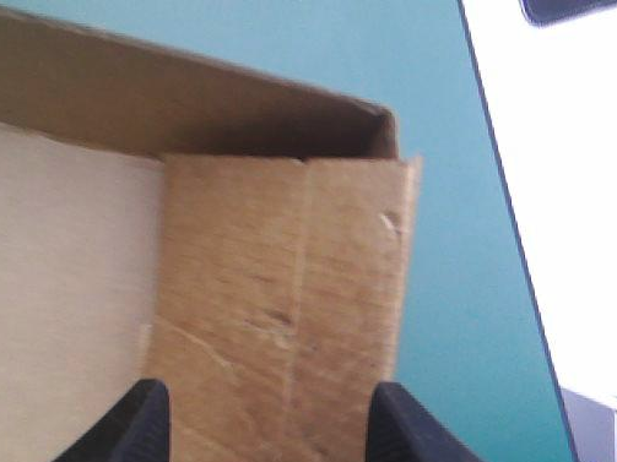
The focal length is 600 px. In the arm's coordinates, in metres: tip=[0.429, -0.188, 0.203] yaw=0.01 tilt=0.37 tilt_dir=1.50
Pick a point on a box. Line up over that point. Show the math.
Box: at (106, 208)
Spot straight below the gripper: (253, 344)
Error right in the picture ≈ -0.059 m
Error up in the picture ≈ 0.055 m
Picture right, in the arm's axes = (cos(yaw), sin(yaw)) = (cos(0.01), sin(0.01)) = (1.000, 0.010)
Picture up, in the arm's axes = (-sin(yaw), cos(yaw)) = (-0.010, 1.000)
Move = error right × picture right + error up × picture up = -0.059 × (1.000, 0.010) + 0.055 × (-0.010, 1.000) = (-0.060, 0.054) m
New position = tip + move = (0.429, -0.188) + (-0.060, 0.054) = (0.369, -0.134) m
Length of the move = √((-0.060)² + 0.054²) = 0.081 m
Lined up before moving (within 0.02 m)? 0.081 ≥ 0.02, so no
